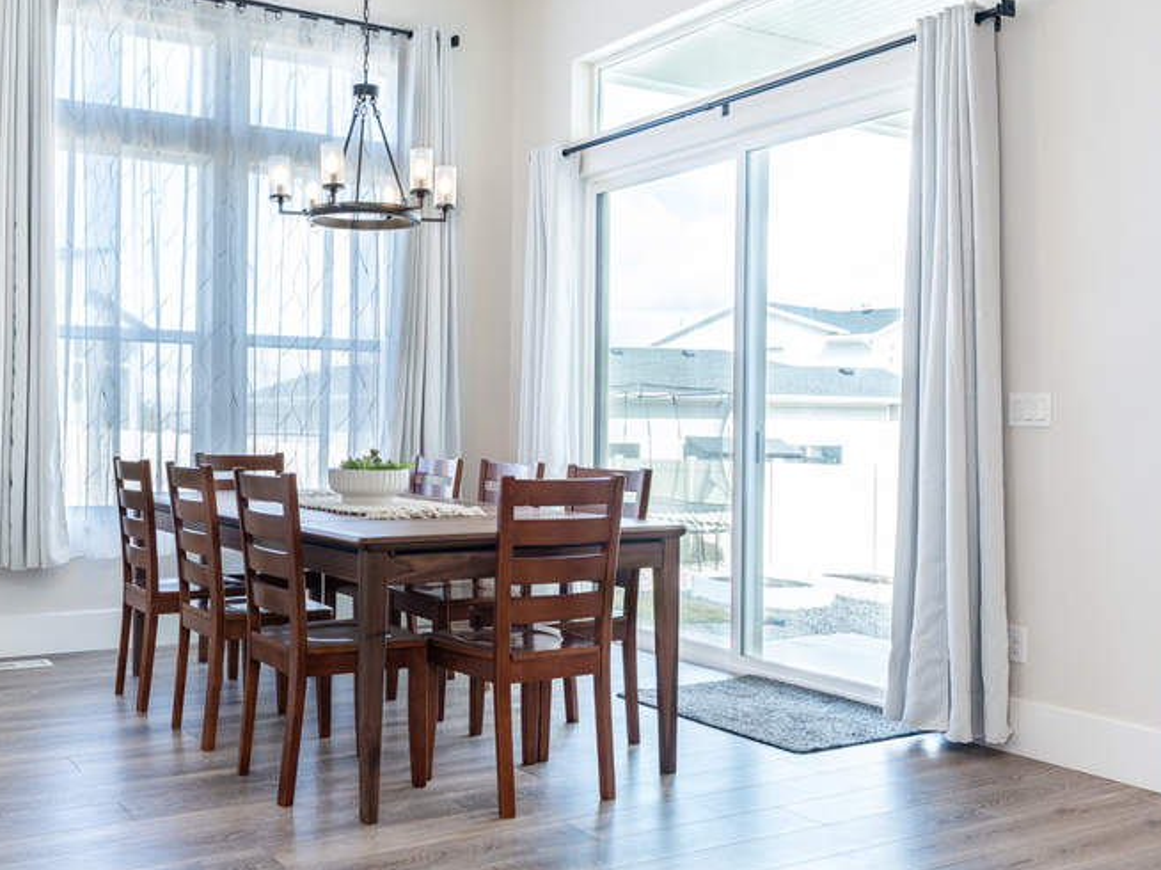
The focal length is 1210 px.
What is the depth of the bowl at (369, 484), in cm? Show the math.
Endpoints: (330, 486), (408, 486)
Actual span ≈ 30.6 cm
Span in pixels = 408 - 330 = 78 px
Depth = focal length × actual span / span in pixels = 1210 × 30.6 / 78 = 474.7 cm
